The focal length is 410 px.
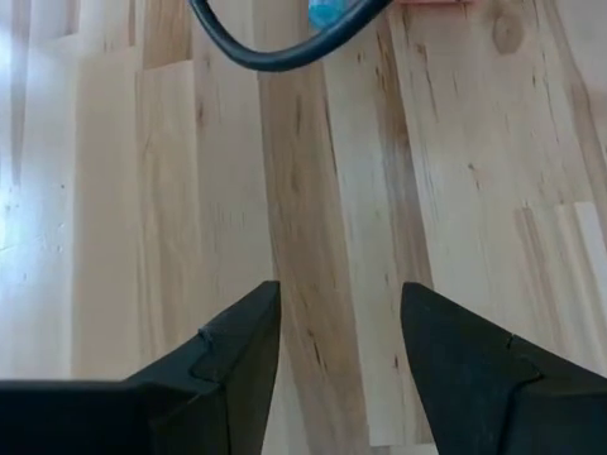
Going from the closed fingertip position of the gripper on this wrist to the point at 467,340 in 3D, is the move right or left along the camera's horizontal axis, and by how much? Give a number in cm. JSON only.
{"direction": "right", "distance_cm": 1.7}

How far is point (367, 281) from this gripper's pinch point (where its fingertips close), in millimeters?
119

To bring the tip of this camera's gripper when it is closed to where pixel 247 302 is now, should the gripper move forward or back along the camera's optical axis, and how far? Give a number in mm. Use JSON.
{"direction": "back", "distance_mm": 18}

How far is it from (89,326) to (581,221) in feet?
0.95

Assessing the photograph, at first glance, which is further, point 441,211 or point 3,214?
point 3,214

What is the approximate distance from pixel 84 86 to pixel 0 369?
199 mm

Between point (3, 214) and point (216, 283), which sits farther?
point (3, 214)

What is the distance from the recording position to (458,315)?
0.279 ft

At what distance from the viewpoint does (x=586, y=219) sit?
0.684ft

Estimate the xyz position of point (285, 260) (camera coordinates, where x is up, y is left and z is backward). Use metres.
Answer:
(-0.019, 0.011, -0.238)

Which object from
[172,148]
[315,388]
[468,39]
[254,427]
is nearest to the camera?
[254,427]

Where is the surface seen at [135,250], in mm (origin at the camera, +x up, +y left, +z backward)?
(-15, 106, -260)

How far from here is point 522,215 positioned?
21.6cm

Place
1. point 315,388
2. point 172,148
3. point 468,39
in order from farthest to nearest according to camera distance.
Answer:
1. point 172,148
2. point 468,39
3. point 315,388

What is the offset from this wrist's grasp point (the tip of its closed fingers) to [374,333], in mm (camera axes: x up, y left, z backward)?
(-37, -26, -110)

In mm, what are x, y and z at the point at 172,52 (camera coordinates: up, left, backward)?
(121, 91, -285)

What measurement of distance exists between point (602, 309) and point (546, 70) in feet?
0.44

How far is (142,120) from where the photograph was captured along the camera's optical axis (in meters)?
0.28

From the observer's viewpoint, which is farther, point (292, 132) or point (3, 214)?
point (3, 214)

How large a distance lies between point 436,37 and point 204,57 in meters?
0.15

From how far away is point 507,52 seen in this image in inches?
9.25

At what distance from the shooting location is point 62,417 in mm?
35

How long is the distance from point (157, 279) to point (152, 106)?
11.8cm

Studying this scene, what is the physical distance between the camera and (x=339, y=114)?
0.25 meters

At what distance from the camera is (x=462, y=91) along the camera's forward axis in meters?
0.24

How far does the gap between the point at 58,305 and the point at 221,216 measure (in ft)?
0.40

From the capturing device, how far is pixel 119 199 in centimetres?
27.0
